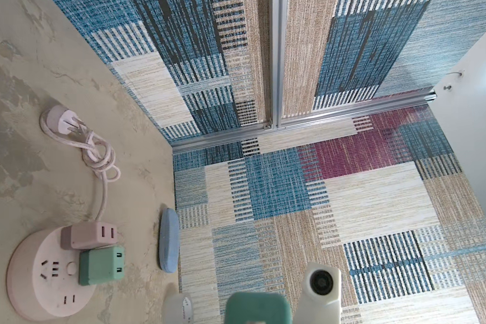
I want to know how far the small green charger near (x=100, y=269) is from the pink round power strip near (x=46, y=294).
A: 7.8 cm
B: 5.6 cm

B

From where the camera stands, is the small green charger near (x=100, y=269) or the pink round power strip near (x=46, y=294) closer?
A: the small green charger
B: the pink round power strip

B

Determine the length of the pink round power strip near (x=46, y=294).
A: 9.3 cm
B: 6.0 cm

A

